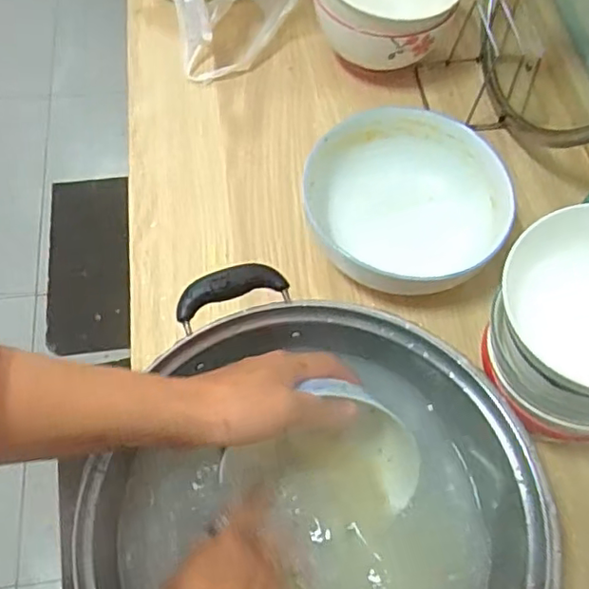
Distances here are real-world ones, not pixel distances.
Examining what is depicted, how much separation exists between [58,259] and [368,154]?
0.976 metres

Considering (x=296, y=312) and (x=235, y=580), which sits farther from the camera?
(x=296, y=312)

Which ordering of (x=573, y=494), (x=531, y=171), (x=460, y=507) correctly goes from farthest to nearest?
(x=531, y=171)
(x=573, y=494)
(x=460, y=507)

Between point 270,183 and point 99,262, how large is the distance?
87.8 cm

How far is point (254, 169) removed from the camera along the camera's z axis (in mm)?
620

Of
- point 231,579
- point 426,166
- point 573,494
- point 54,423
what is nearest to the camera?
point 54,423

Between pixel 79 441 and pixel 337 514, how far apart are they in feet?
0.580

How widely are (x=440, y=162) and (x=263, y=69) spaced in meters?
0.234

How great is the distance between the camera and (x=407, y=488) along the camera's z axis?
0.407 m

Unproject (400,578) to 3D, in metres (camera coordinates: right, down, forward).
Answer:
(0.066, 0.177, 0.379)

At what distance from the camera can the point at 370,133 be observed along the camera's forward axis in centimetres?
56.8

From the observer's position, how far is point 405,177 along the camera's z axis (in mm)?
579

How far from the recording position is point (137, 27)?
2.291ft

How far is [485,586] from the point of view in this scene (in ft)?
1.230

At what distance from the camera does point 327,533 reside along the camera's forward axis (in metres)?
0.386

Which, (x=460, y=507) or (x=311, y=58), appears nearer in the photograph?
(x=460, y=507)

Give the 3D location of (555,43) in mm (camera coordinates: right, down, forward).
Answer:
(282, -271, 656)

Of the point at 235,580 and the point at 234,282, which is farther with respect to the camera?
the point at 234,282

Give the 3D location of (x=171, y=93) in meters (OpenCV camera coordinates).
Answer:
(-0.132, -0.216, 0.652)

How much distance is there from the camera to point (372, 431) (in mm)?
423

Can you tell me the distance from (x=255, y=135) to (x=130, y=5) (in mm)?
233

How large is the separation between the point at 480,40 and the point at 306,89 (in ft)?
0.646

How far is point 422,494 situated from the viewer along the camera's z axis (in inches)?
15.94
